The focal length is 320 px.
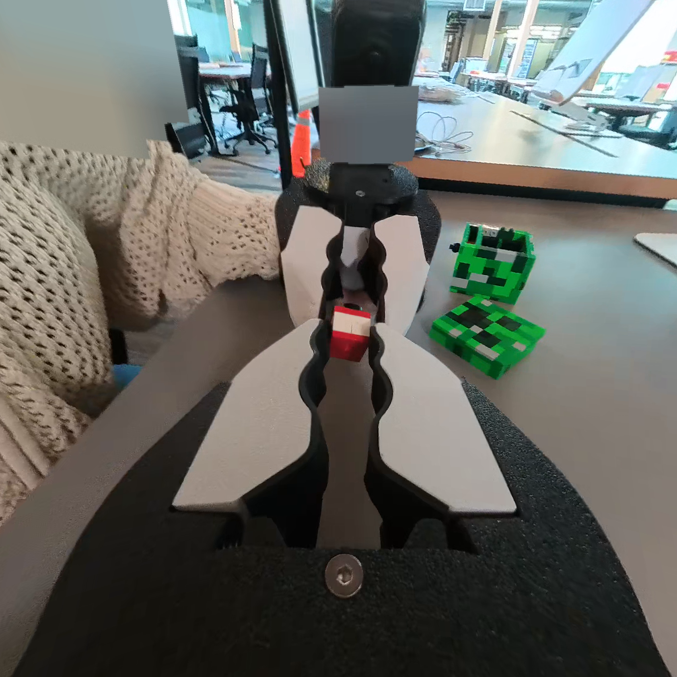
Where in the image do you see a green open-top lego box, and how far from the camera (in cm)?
(492, 266), 29.9 cm

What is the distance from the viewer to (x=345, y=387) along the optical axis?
0.749ft

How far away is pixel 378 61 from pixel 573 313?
0.890 feet

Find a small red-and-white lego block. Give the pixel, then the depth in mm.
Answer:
(348, 336), 133 mm

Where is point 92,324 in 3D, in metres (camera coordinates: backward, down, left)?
(-0.236, -0.009, 0.173)

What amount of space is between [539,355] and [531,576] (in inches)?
9.70

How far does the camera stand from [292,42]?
47.8 centimetres

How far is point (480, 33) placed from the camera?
5.099 meters

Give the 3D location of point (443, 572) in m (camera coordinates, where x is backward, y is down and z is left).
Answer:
(-0.048, 0.036, -0.016)

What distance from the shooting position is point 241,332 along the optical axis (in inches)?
10.76

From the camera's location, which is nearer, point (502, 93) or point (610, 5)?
point (610, 5)

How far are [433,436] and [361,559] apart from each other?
0.113ft

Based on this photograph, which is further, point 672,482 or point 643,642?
point 672,482

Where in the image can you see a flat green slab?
(488, 336)

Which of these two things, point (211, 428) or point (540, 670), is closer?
point (540, 670)

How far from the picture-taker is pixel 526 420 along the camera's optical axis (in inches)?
8.17

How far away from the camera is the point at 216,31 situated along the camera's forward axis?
4995mm

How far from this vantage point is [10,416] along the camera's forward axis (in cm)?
16.9

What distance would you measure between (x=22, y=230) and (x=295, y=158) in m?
2.348

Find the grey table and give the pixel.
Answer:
(588, 383)

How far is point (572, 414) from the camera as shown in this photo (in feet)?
0.693
